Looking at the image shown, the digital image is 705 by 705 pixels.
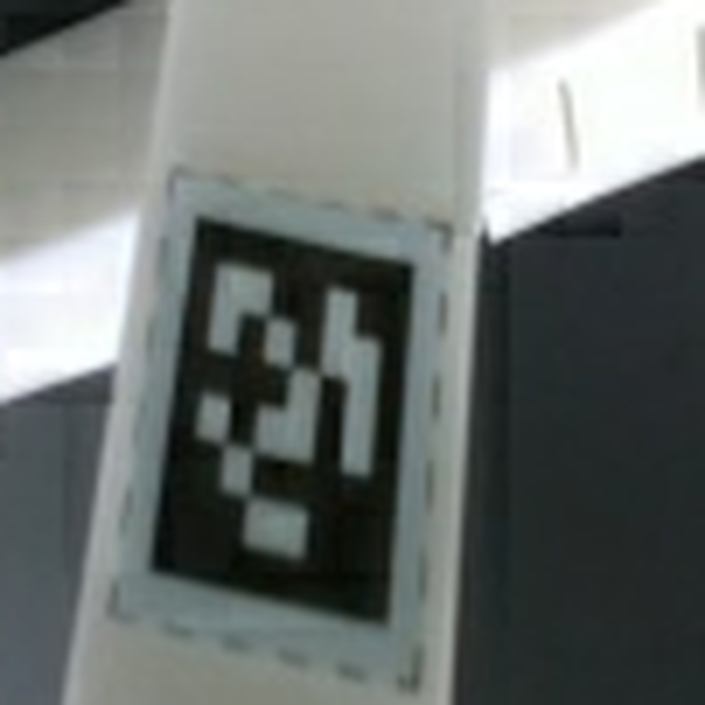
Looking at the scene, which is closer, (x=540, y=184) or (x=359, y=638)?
(x=359, y=638)

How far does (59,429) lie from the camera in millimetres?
272

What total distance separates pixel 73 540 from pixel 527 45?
17.0 cm

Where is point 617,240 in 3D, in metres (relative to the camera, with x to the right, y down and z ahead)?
(0.056, -0.013, 0.235)

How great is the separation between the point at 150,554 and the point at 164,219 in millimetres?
19

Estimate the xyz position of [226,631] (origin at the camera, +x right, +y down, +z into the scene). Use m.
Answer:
(-0.011, 0.013, 0.092)

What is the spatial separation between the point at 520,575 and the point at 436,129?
0.200 m

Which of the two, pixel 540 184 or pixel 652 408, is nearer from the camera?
pixel 540 184

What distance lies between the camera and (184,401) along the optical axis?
0.319 ft

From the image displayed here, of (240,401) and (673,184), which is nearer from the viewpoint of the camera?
(240,401)

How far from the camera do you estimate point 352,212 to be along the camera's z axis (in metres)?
0.103

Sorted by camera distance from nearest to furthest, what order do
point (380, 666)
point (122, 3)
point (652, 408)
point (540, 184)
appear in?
point (380, 666) → point (540, 184) → point (122, 3) → point (652, 408)

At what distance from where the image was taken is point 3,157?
0.204 metres

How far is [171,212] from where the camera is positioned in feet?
0.336

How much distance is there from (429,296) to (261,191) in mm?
17

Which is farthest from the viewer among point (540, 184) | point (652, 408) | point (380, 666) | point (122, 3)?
point (652, 408)

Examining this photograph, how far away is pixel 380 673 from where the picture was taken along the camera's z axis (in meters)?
0.091

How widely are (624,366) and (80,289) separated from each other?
0.125 m

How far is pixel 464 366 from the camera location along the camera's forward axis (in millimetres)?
100

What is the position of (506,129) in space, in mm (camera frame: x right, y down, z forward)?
(24, -20, 177)

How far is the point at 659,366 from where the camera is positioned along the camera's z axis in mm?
254

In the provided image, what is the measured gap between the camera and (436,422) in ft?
0.321

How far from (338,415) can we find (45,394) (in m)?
0.183
